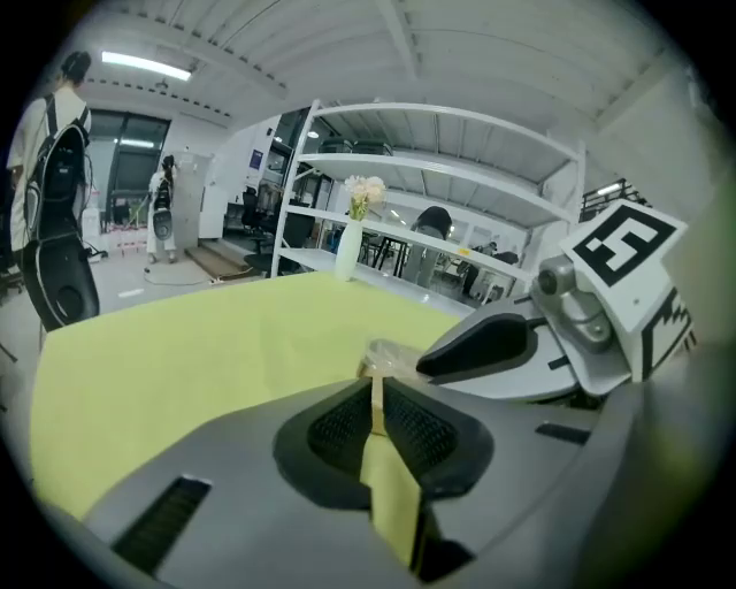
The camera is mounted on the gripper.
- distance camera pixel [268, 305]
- 30.7 cm
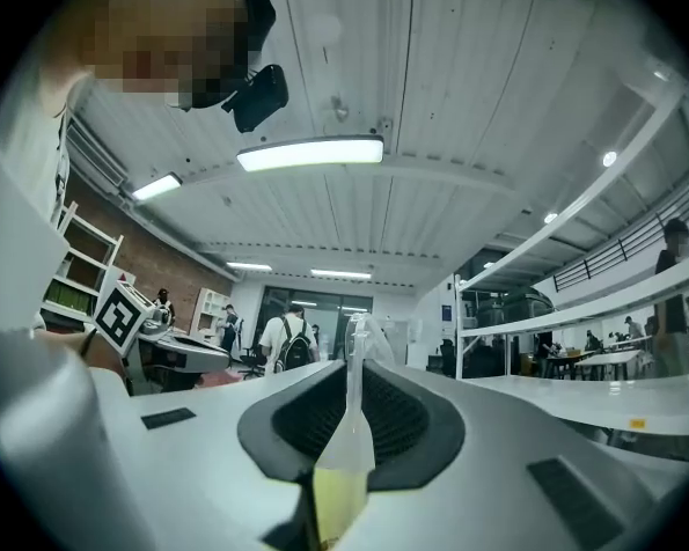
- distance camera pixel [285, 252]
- 341.7 cm
